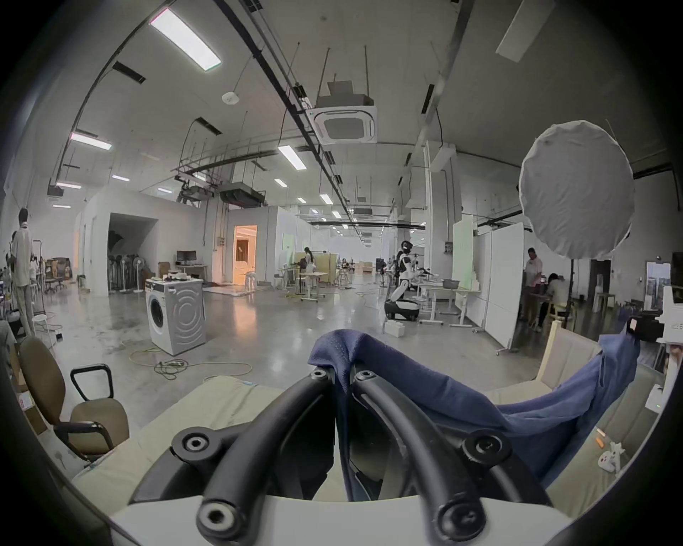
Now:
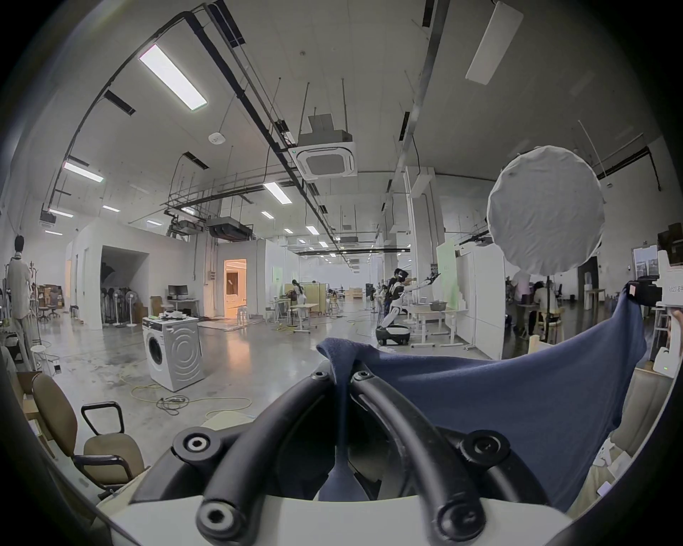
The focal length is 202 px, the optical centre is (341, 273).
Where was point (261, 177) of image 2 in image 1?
[275, 141]
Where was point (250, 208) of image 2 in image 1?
[264, 175]
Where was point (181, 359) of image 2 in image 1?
[183, 322]
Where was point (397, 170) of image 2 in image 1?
[417, 144]
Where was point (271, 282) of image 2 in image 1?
[282, 249]
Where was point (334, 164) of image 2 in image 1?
[354, 128]
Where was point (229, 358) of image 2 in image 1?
[234, 324]
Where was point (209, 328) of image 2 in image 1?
[216, 293]
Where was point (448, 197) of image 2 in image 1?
[467, 177]
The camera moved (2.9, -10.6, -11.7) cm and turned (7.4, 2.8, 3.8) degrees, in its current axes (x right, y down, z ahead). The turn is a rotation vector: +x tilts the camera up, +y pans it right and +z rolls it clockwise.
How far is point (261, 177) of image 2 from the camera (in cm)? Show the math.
Same point in image 1: (275, 141)
Lens distortion: too large to triangulate
Estimated depth ≈ 583.5 cm
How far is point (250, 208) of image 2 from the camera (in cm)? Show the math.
Same point in image 1: (264, 175)
Lens distortion: too large to triangulate
Estimated depth ≈ 722.3 cm
